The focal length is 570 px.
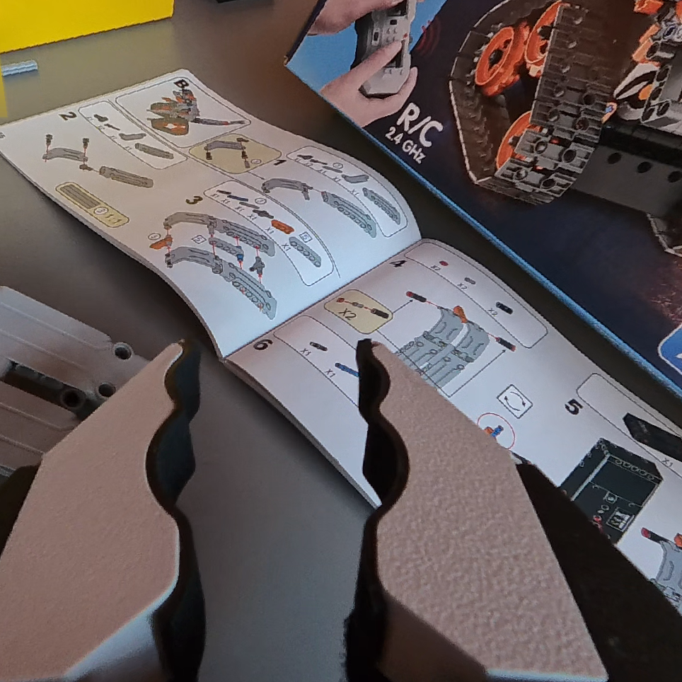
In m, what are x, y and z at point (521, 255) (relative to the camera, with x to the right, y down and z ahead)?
(0.069, -0.031, 0.234)

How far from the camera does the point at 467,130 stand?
0.249 m

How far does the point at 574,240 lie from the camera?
0.225 metres

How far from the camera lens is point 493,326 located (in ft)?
0.802

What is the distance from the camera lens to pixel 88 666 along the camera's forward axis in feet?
0.190

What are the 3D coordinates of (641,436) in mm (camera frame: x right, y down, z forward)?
(114, 39, 228)

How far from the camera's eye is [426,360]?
0.732ft

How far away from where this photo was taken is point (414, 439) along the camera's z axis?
98mm

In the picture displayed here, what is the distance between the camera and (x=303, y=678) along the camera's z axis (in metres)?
0.146

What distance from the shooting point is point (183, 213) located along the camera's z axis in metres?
0.239

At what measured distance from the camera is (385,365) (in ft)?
0.398
